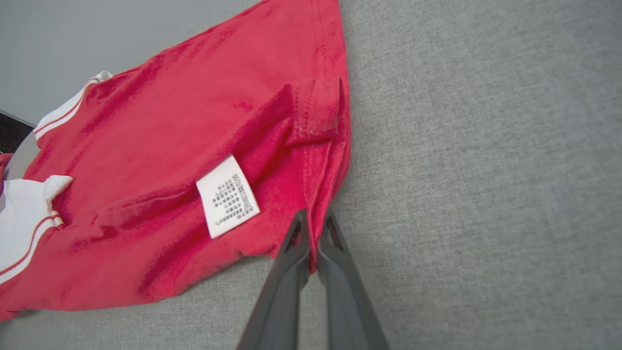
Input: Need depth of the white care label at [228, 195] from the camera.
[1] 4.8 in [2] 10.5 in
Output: 1
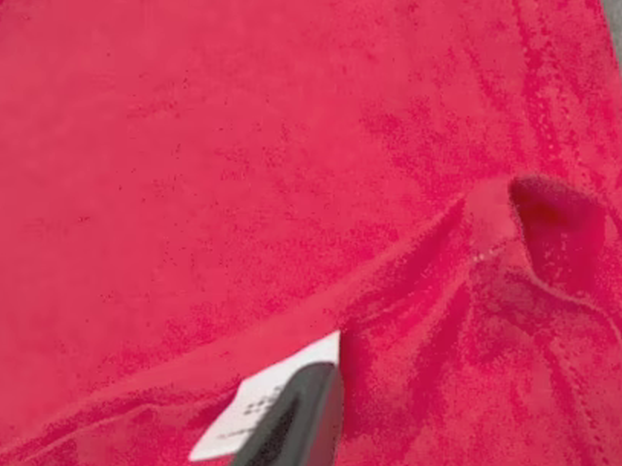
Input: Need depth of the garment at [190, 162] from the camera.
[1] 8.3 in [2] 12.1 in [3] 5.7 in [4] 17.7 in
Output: 1
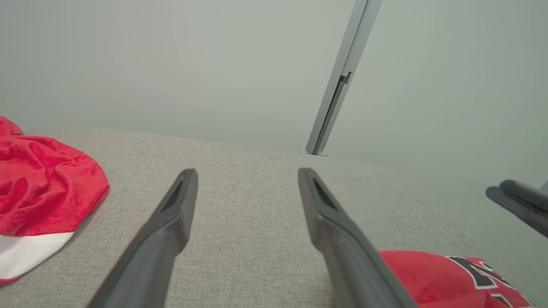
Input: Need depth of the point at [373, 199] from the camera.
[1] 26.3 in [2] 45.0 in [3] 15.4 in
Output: 3
